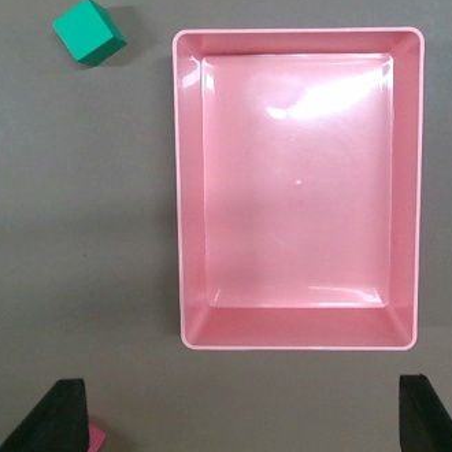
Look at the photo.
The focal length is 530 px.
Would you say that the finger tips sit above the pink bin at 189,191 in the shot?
No
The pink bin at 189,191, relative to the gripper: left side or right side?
Left
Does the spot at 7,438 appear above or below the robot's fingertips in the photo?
Below
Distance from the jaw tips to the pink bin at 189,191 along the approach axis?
16.2 inches
